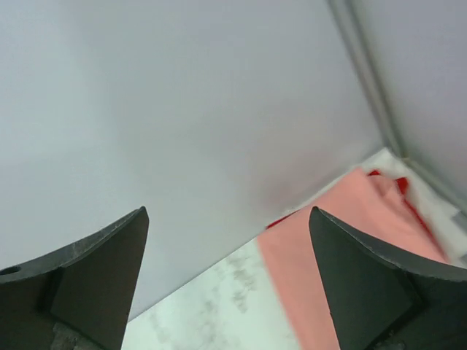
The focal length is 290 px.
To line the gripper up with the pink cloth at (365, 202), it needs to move 9.0 inches right.
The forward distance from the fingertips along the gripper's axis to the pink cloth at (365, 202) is 7.6 inches.
